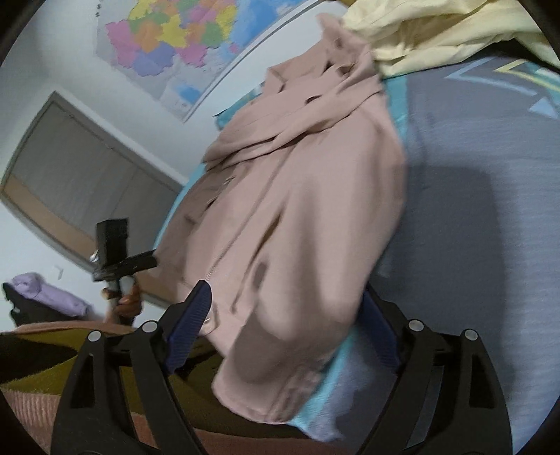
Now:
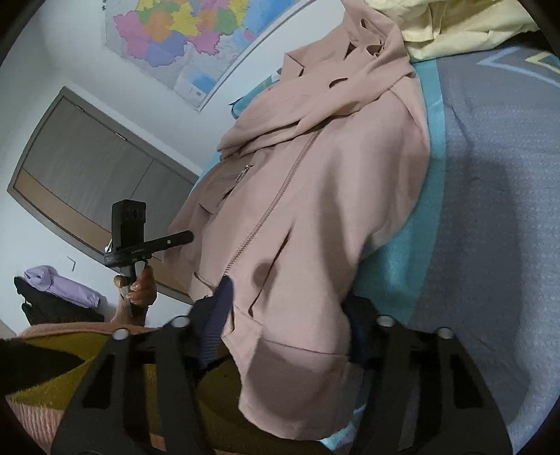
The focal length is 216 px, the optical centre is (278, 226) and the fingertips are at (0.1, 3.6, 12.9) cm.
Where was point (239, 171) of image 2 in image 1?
[221, 183]
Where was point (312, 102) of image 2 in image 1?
[289, 118]
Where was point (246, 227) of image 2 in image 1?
[226, 236]
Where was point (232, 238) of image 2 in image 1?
[213, 245]
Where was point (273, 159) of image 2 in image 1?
[252, 171]
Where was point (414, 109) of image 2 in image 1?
[381, 125]
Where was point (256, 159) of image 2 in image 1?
[236, 172]
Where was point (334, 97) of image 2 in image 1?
[308, 114]
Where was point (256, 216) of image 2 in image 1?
[235, 225]
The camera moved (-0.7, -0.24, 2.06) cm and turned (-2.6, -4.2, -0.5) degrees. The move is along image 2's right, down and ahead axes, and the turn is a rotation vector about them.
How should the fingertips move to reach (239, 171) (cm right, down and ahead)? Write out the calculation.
In image 1: (221, 183)
Lens distortion: small
With the camera's turn undone = (221, 183) rotated by (2.6, 4.2, 0.5) degrees = (238, 173)
Disparity in y = 173 - 171 = 2 px, too small to triangulate
Depth ≈ 32.8 cm
Right of the camera ≈ -6.1 cm
Down from the camera ≈ -8.7 cm
Offset = (right, down, depth) - fingertips = (-6.1, -8.7, 32.8) - (0.1, 3.6, 12.9) = (-6.2, -12.3, 19.9) cm
Would closing now pinch that exact spot? no
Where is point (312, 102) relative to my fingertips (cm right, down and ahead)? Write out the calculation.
In image 1: (289, 118)
Lens distortion: too large to triangulate
Depth ≈ 22.0 cm
Right of the camera ≈ 4.0 cm
Down from the camera ≈ -14.5 cm
Offset = (right, down, depth) - fingertips = (4.0, -14.5, 22.0) - (0.1, 3.6, 12.9) = (3.9, -18.1, 9.1) cm
Would closing now pinch that exact spot? no
